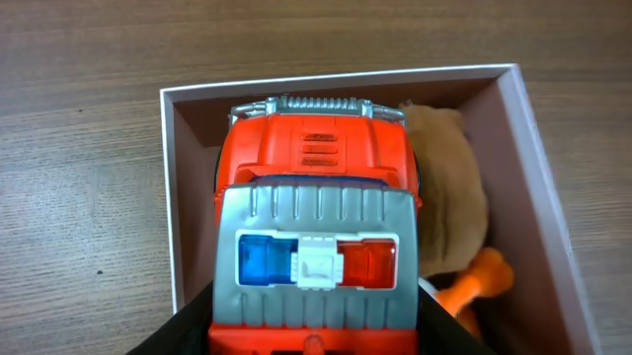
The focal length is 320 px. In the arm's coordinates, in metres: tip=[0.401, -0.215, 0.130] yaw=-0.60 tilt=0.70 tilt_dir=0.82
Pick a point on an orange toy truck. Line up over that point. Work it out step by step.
Orange toy truck: at (316, 177)
Spot straight below the gripper: (314, 291)
Offset right in the picture ≈ -0.003 m
Offset up in the picture ≈ 0.029 m
Picture right, in the arm's axes = (cos(yaw), sin(yaw)) = (cos(-0.60), sin(-0.60)) = (0.825, -0.565)
Picture up, in the arm's axes = (-sin(yaw), cos(yaw)) = (0.565, 0.825)
Move = offset right × picture right + offset up × picture up = -0.003 × (0.825, -0.565) + 0.029 × (0.565, 0.825) = (0.014, 0.026) m
Goal = tip + move = (0.401, -0.215) + (0.014, 0.026) = (0.415, -0.189) m
Distance to move = √(0.014² + 0.026²) = 0.030 m
Lined up before the move (within 0.02 m)? 0.030 ≥ 0.02, so no
